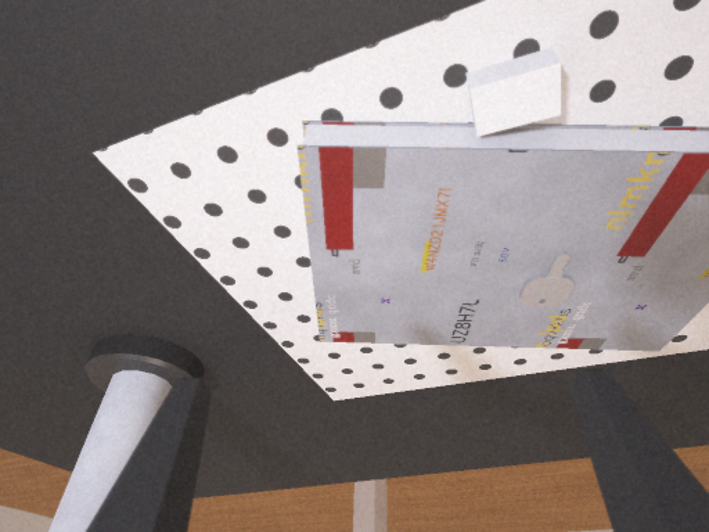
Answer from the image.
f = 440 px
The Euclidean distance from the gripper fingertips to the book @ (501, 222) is 12 cm.
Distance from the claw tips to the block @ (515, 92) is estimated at 12 cm.
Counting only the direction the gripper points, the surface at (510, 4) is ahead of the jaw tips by 12 cm.
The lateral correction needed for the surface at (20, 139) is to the left.
